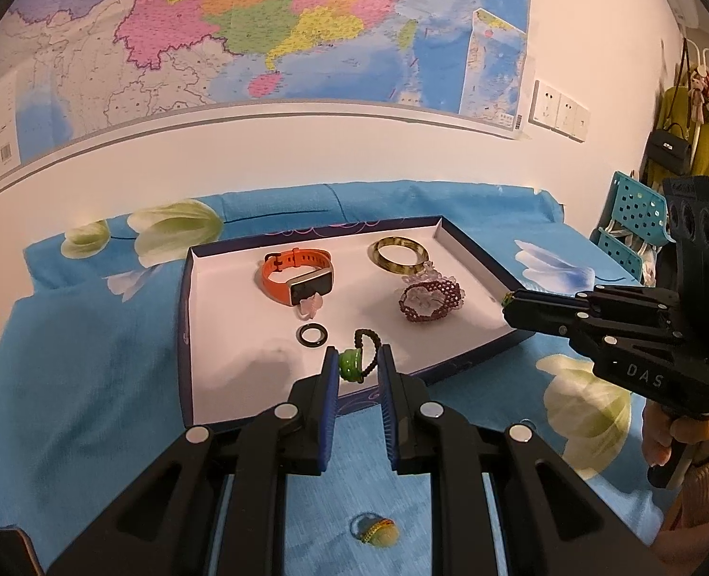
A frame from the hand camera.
(1) The spot at pixel <358, 519> and the spot at pixel <251, 95>: which one is nearer to the camera?
A) the spot at pixel <358, 519>
B) the spot at pixel <251, 95>
Solution: A)
(2) Assess if the spot at pixel <496, 119> is at a larger distance from the camera than the spot at pixel <301, 251>.
A) Yes
B) No
Solution: A)
(3) Give the 3D distance separating the spot at pixel <251, 95> and the spot at pixel <301, 251>.
A) 0.19 metres
B) 0.11 metres
Solution: A)
